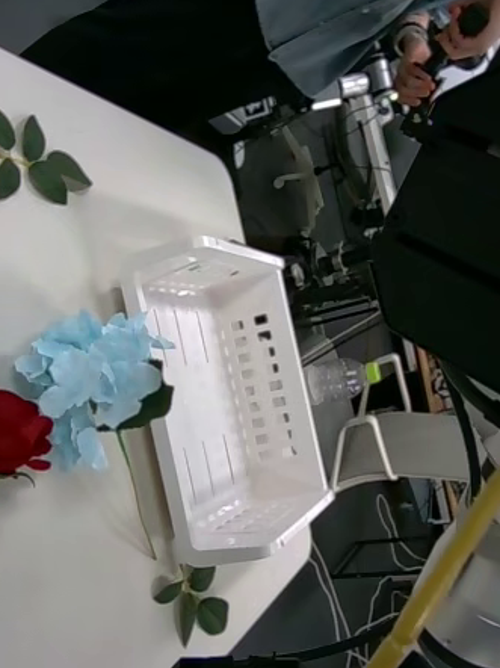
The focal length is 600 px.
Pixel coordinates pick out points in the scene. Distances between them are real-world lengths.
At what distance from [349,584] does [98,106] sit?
2988mm

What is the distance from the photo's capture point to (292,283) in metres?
1.190

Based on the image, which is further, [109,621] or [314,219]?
[314,219]

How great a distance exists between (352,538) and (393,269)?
3.493 meters

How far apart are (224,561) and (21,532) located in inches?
9.62

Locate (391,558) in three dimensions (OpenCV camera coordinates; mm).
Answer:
(928, 1469, 3775)

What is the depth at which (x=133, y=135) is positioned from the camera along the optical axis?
82.6 cm

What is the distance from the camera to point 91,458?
0.476 metres

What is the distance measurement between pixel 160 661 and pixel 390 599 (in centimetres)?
337.7

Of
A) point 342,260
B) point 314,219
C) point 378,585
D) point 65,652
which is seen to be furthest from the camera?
point 314,219

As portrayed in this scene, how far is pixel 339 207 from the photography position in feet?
14.390

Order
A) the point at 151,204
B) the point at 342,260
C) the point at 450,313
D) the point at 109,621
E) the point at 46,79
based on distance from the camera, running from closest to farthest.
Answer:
the point at 450,313, the point at 109,621, the point at 46,79, the point at 151,204, the point at 342,260

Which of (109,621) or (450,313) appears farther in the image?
(109,621)

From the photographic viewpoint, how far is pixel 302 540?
3.339 ft

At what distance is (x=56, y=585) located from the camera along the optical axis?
514 mm

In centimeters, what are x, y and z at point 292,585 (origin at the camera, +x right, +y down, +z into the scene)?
(19.0, 113.2, 258.3)

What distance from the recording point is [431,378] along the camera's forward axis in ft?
9.161

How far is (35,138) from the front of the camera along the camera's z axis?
0.632m

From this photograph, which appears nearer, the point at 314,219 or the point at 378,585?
the point at 378,585

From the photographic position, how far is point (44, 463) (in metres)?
0.451

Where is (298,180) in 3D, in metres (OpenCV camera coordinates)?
(0.303, -0.959, 3.811)

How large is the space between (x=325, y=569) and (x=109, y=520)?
256.6 centimetres

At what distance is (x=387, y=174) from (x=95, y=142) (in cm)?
230.3
